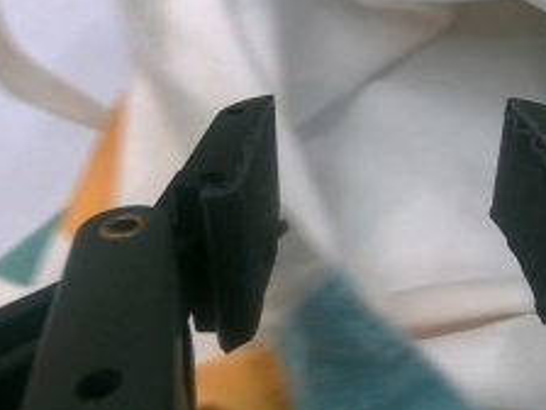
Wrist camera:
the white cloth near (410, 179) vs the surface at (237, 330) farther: The white cloth near (410, 179)
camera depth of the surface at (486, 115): 8.7 inches
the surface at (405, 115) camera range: 9.0 inches
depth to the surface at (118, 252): 3.0 inches
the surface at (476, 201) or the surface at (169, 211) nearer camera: The surface at (169, 211)
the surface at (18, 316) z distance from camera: 3.0 inches
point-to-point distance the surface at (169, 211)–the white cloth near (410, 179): 5.9 inches
